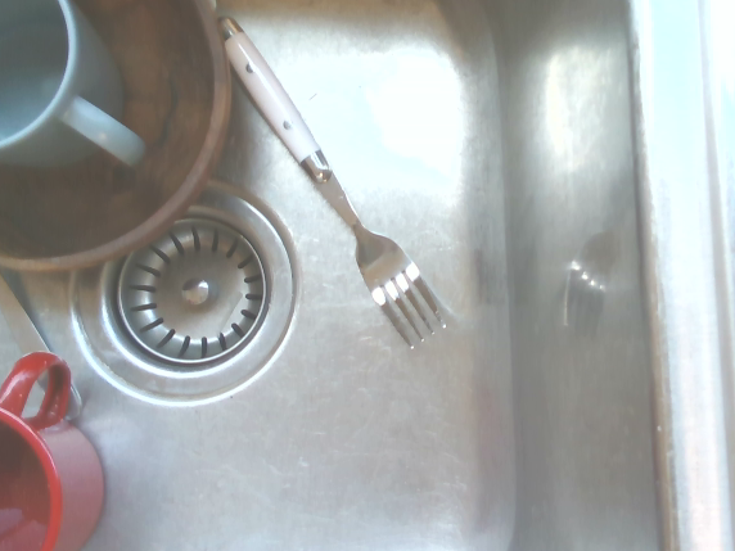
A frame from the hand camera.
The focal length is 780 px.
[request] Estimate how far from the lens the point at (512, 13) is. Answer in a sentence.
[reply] In camera coordinates, the point at (512, 13) has a depth of 367 millimetres.
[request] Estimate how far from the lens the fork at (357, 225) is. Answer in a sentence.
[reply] In camera coordinates, the fork at (357, 225) has a depth of 408 millimetres.
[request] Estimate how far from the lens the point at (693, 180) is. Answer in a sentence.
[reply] In camera coordinates, the point at (693, 180) has a depth of 215 millimetres.
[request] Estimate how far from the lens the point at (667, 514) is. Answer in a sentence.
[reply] In camera coordinates, the point at (667, 514) has a depth of 214 millimetres.
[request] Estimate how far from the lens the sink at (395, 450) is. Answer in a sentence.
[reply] In camera coordinates, the sink at (395, 450) has a depth of 403 millimetres.
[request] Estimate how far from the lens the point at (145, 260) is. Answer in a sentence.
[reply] In camera coordinates, the point at (145, 260) has a depth of 419 millimetres.
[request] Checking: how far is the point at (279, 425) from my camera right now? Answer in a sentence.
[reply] From the viewpoint of this photo, the point at (279, 425) is 405 millimetres away.
